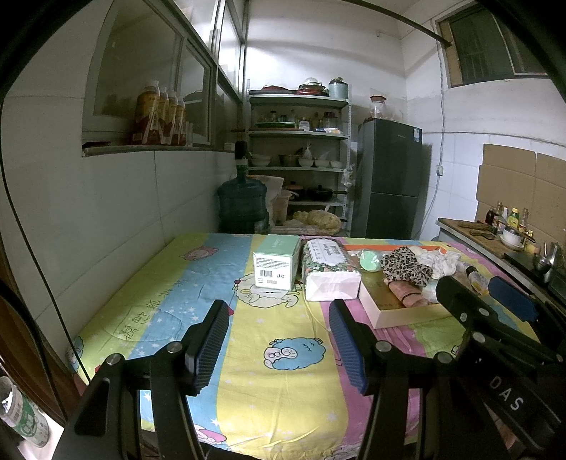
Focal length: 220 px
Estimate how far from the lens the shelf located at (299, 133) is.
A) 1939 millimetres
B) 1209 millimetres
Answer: A) 1939 millimetres
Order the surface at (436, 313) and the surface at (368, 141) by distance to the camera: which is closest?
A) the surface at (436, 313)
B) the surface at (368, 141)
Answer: A) the surface at (436, 313)
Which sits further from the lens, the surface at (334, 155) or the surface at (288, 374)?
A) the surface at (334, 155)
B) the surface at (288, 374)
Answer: A) the surface at (334, 155)
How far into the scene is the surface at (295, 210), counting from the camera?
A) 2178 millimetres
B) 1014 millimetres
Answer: A) 2178 millimetres
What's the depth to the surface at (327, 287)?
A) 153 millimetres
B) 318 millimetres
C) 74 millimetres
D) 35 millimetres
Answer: B) 318 millimetres
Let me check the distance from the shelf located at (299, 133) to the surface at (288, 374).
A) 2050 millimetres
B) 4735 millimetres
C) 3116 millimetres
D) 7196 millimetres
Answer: A) 2050 millimetres
